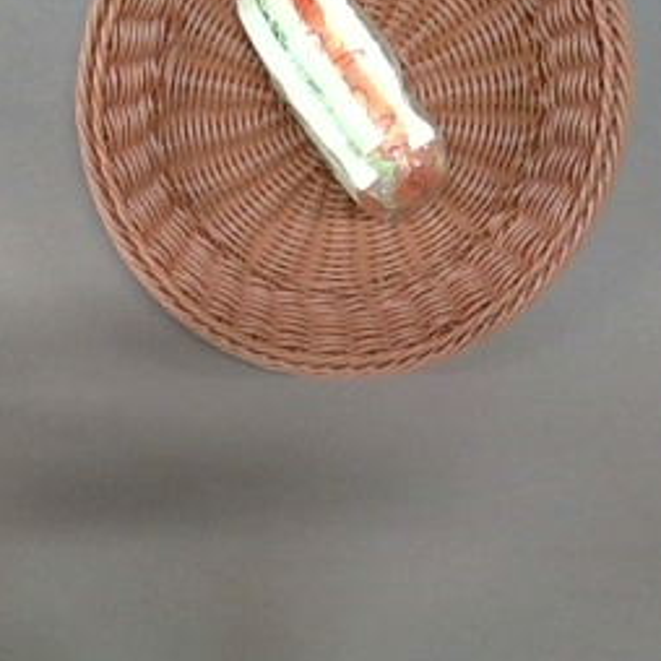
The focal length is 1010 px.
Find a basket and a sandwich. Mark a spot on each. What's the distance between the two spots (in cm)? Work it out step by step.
Basket: pixel (165, 175), depth ≈ 58.6 cm
Sandwich: pixel (339, 76), depth ≈ 52.2 cm
Gap across the image ≈ 10.1 cm
Depth gap = 58.6 - 52.2 = 6.4 cm
Total distance = √(gap across the image² + depth gap²) = √(10.1² + 6.4²) = 12.0 cm
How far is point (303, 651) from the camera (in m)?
0.73
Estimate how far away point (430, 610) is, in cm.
71.6
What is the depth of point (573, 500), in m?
0.68
